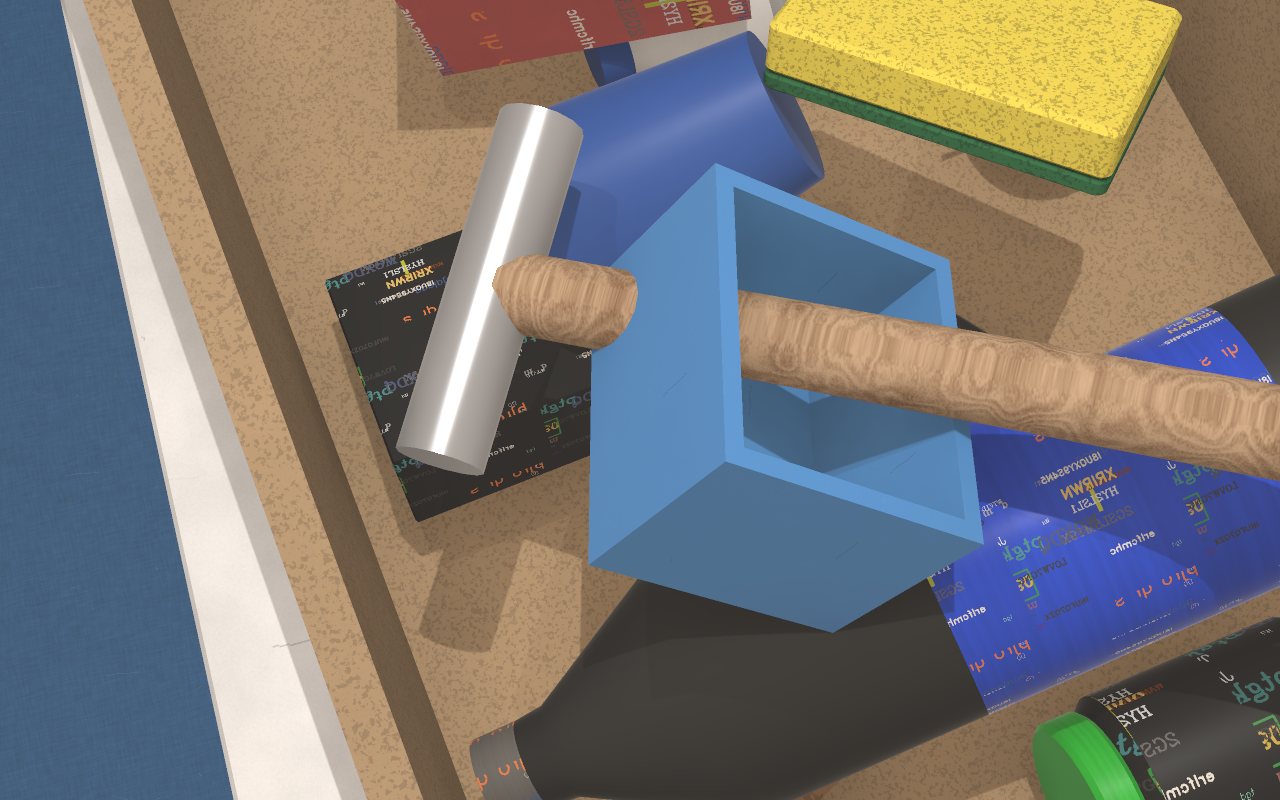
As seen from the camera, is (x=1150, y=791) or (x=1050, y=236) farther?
(x=1050, y=236)

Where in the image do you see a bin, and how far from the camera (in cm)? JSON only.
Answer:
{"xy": [689, 420], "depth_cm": 44.8}

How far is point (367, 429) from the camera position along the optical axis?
674mm

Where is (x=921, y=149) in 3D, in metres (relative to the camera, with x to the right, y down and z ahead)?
(0.116, -0.103, 0.714)

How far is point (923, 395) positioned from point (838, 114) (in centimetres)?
27.4

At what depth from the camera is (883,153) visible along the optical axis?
71.4 cm

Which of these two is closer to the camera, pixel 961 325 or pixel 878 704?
pixel 878 704

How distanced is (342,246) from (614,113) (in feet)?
0.565

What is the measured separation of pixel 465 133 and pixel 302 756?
0.258m

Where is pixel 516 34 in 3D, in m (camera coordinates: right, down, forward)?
(-0.047, -0.138, 0.654)

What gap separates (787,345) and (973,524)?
70 mm

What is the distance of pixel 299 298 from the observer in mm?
690

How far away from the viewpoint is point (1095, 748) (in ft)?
1.902

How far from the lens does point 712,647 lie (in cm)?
51.8

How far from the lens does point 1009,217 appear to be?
0.706 meters

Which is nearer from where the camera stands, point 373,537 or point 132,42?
point 132,42

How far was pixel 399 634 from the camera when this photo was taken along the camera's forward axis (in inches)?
23.97

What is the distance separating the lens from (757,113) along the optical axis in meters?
0.556

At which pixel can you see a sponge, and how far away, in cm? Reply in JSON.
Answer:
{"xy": [985, 74], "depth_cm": 52.7}
